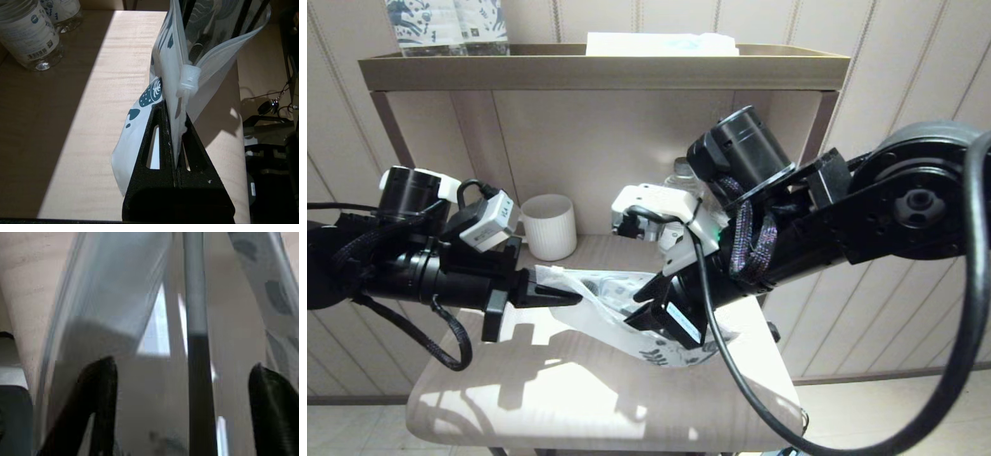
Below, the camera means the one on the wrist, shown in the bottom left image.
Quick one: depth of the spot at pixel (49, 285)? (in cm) 23.9 cm
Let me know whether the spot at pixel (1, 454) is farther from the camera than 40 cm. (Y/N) Y
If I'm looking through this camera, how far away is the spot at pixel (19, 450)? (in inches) 29.6 in
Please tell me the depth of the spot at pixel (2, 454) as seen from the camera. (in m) 0.750 m
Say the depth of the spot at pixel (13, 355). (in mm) 772 mm
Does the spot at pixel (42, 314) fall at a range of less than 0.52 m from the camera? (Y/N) Y
